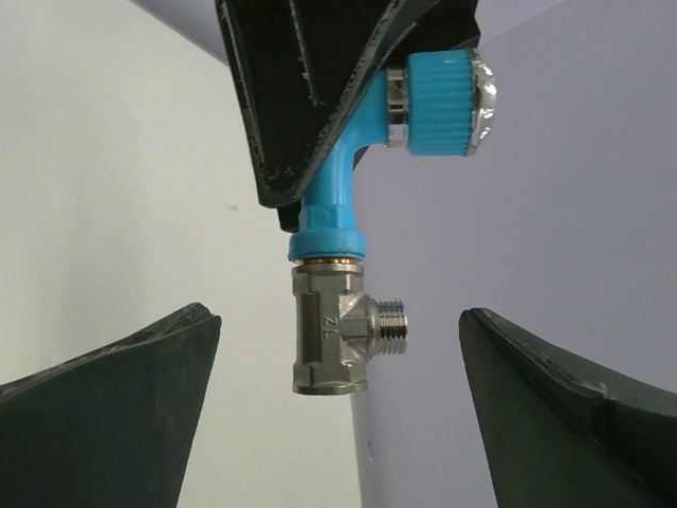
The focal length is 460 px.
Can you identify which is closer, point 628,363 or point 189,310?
point 189,310

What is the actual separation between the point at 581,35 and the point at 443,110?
771 mm

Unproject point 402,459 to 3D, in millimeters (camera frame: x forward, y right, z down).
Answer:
(794, 112, 360)

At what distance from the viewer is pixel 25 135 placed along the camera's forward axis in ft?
1.578

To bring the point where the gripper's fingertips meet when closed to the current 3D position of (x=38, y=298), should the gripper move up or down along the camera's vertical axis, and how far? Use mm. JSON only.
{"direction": "down", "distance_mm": 27}

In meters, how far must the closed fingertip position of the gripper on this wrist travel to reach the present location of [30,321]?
0.420

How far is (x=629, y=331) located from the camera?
62.2cm

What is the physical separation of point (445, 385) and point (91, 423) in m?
0.760

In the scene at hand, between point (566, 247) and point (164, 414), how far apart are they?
71.1 cm

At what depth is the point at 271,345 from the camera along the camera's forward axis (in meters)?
0.703

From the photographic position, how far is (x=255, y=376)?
0.660 m

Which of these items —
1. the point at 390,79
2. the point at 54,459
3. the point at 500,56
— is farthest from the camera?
the point at 500,56

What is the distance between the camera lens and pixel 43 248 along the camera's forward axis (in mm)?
469

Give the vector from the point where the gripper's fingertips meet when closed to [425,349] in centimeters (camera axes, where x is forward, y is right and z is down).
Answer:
(65.9, 15.5, 15.2)

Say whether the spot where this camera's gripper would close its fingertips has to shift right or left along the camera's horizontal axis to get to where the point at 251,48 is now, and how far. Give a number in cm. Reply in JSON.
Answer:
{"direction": "left", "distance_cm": 3.0}

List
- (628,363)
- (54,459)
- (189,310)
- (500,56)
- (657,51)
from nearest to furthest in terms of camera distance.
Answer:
(54,459) < (189,310) < (628,363) < (657,51) < (500,56)

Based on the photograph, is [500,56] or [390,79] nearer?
[390,79]

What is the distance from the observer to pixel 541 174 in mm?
743

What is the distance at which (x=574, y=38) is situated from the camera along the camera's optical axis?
0.751m

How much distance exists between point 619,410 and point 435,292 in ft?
2.521

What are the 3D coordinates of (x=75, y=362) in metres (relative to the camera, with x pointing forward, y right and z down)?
(0.087, -0.050, 0.021)

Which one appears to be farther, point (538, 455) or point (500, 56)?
point (500, 56)

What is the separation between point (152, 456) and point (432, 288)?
2.474 ft

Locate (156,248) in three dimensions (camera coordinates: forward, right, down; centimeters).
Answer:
(57.8, -23.0, -0.7)

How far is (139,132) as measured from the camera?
60.0cm

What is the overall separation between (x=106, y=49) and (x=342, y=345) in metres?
0.614

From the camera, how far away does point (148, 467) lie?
0.097 m
